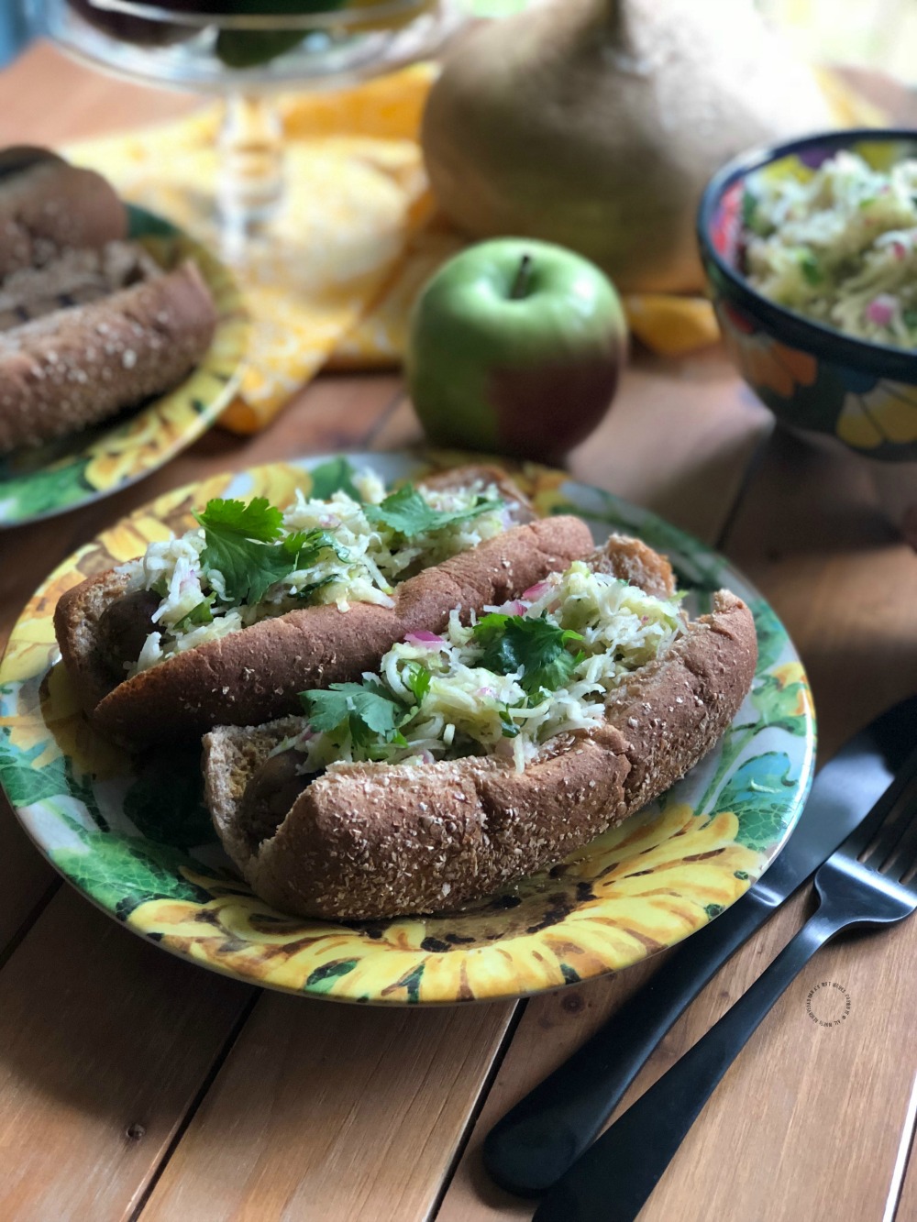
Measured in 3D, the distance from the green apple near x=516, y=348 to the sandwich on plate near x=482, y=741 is 176 mm.
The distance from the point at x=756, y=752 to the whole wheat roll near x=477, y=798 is 87 mm.
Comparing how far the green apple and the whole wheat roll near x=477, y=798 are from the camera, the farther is the green apple.
